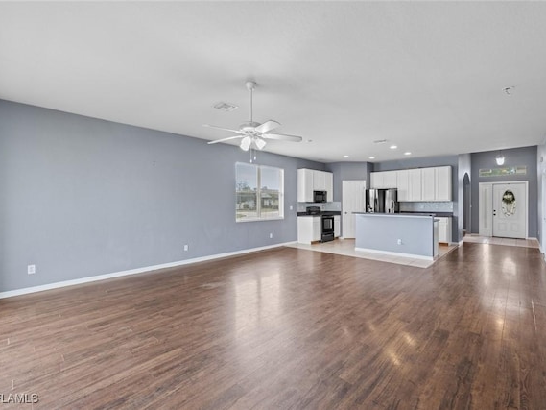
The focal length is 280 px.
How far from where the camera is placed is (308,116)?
178 inches

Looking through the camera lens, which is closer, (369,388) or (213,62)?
(369,388)

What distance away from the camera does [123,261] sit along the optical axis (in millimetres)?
5084

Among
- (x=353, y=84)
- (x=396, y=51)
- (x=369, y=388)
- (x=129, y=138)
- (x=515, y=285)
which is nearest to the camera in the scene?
(x=369, y=388)

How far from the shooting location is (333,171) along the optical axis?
10045 millimetres

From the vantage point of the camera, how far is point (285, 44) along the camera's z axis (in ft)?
8.05

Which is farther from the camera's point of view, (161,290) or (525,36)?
(161,290)

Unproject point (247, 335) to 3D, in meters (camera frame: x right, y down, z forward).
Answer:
(-0.25, 1.30, 2.79)

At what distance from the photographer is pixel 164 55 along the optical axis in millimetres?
2683

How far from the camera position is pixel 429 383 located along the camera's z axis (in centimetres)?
199

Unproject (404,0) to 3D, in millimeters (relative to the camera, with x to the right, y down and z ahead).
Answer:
(906, -1405, 1900)

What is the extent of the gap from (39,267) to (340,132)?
5.52 m

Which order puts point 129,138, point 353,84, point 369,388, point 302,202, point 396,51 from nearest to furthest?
point 369,388
point 396,51
point 353,84
point 129,138
point 302,202

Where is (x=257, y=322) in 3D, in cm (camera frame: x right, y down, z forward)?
(-17, 129, 309)

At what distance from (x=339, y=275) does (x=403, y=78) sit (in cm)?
328

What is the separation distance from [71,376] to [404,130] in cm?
585

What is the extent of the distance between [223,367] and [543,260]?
718cm

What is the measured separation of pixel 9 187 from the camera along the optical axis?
3980 mm

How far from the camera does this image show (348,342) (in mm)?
2605

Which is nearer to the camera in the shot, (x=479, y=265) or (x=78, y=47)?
(x=78, y=47)

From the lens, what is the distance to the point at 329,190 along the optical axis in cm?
970

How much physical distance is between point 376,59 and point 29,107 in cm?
477

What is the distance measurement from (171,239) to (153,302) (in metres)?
2.14
